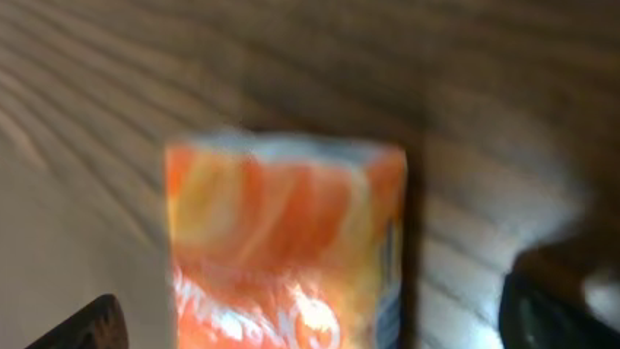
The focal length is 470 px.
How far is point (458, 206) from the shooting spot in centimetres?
9.7

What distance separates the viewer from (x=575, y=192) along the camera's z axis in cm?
8.4

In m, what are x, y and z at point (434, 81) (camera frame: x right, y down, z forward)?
(0.025, -0.019, 0.095)

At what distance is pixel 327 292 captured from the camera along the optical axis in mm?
87

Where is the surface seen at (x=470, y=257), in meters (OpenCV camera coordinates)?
(0.033, 0.017, 0.098)

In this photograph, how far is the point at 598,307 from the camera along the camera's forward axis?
0.086 meters

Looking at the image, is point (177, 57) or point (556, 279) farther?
point (177, 57)

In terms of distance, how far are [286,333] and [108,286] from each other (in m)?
0.121

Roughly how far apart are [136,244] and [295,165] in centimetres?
10.2

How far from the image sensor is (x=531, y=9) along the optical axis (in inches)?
3.22

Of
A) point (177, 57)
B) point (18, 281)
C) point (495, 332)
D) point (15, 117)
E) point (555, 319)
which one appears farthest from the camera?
point (18, 281)

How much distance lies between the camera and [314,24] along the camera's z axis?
0.353 feet

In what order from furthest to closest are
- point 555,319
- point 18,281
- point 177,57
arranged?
point 18,281 → point 177,57 → point 555,319

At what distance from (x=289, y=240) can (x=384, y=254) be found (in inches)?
0.74

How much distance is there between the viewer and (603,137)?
80 millimetres

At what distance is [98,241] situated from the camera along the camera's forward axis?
184 mm

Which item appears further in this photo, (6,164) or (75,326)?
(6,164)

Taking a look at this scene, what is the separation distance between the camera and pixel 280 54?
4.53 inches

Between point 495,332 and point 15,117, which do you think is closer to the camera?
point 495,332

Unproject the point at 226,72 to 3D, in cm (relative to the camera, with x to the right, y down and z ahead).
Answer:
(-2.2, -2.8, 12.6)

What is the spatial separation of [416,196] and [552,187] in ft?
0.087

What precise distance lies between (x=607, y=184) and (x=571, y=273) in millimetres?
18

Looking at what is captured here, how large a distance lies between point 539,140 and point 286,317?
57mm
